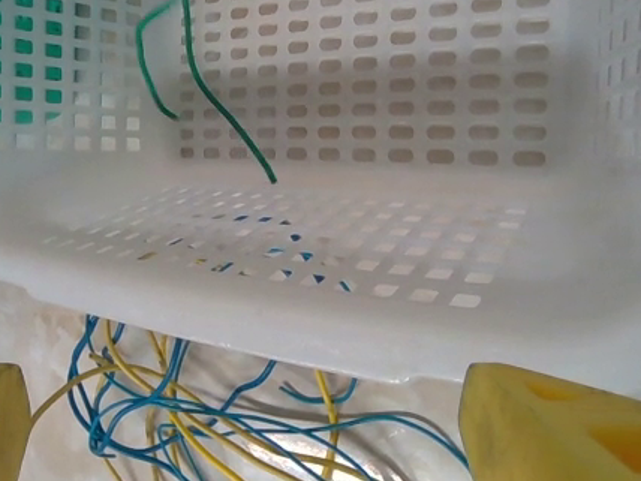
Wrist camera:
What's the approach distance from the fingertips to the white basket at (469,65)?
About 14.7 cm
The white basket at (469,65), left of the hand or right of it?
Right
